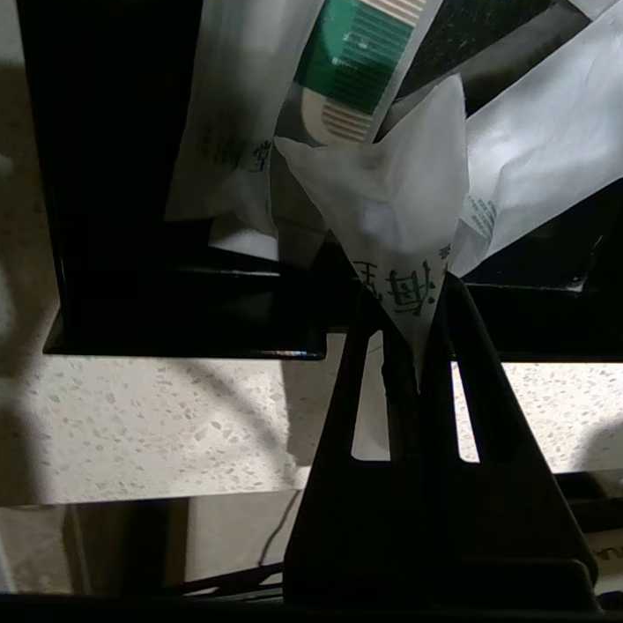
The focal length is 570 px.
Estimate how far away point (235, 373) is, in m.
0.25
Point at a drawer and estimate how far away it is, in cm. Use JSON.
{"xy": [108, 252], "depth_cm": 20.1}
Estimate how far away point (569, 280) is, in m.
0.25
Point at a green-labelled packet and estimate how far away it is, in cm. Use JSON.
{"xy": [354, 50], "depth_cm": 17.4}
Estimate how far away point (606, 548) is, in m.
0.44
